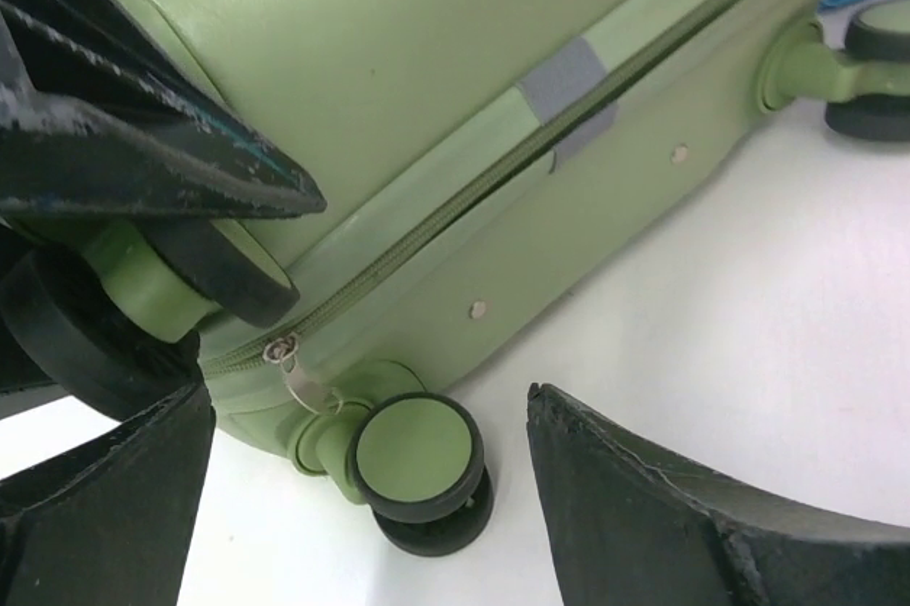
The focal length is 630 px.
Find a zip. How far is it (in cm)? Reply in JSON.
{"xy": [247, 358], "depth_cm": 21.7}
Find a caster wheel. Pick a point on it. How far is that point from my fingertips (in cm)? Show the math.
Where the fingertips would meet: at (366, 396), depth ≈ 15.0 cm
Caster wheel: at (113, 367), depth ≈ 13.8 cm
Ahead = object depth − fingertip depth = 13.8 − 15.0 = -1.2 cm
Right of the fingertips ≈ -5.6 cm
Down from the fingertips ≈ -0.8 cm
Straight-line distance = √(ahead² + right² + down²) = √((-1.2)² + (-5.6)² + (-0.8)²) = 5.8 cm
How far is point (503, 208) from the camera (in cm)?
24.4
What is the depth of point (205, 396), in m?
0.142
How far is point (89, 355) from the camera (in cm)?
13.7
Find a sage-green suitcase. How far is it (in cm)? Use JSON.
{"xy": [502, 112], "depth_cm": 21.8}
